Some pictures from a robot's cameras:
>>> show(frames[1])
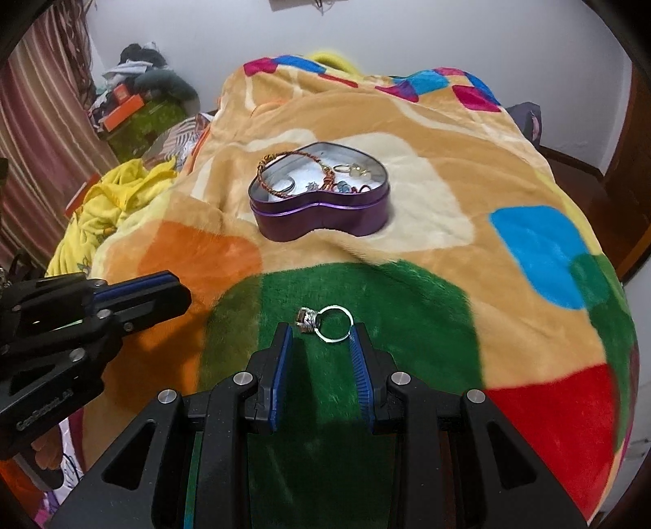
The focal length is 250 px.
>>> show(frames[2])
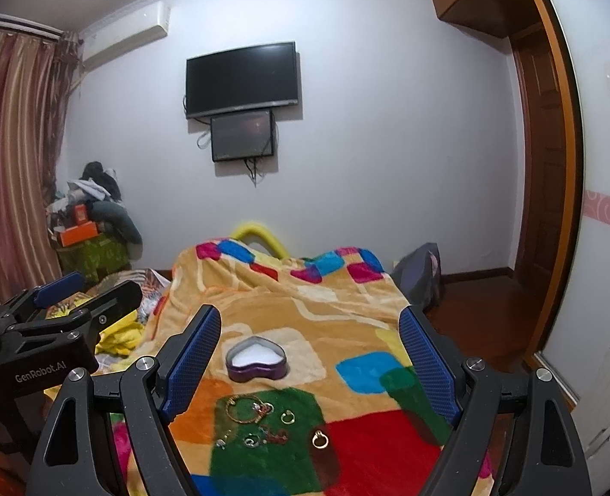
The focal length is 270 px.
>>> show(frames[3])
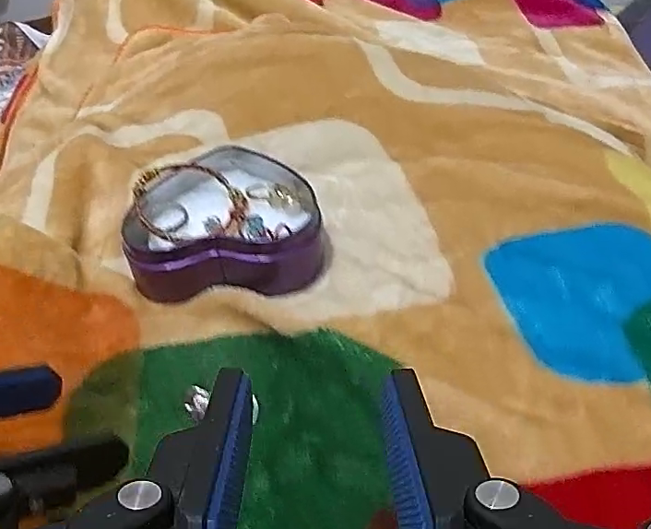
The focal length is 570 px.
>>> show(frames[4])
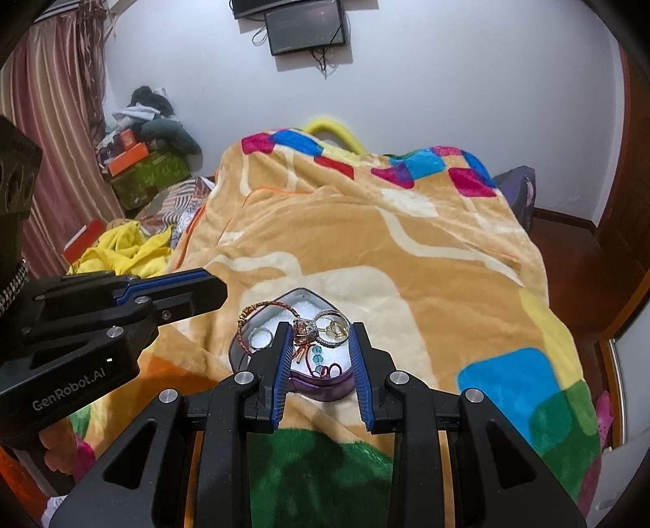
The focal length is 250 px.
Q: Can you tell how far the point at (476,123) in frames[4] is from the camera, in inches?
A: 38.9 inches or so.
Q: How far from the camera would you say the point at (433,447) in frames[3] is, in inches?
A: Estimated at 3.6 inches.
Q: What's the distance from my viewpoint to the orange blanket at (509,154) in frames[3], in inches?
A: 13.3 inches.
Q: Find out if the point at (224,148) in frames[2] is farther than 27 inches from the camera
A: Yes.
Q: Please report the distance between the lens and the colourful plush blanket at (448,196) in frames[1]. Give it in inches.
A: Roughly 7.1 inches from the viewpoint.
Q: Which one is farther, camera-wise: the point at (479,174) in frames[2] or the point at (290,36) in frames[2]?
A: Farther: the point at (479,174) in frames[2]
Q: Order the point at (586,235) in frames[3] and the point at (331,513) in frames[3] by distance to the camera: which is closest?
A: The point at (331,513) in frames[3] is closer to the camera.
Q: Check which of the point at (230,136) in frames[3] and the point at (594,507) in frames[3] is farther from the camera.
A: The point at (230,136) in frames[3] is more distant.
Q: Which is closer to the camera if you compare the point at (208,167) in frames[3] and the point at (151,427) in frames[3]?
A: Going with the point at (151,427) in frames[3].
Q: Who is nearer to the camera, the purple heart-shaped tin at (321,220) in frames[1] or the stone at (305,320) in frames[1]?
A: The stone, it seems.
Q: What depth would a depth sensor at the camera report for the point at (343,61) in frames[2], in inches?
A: Roughly 54.5 inches from the viewpoint.
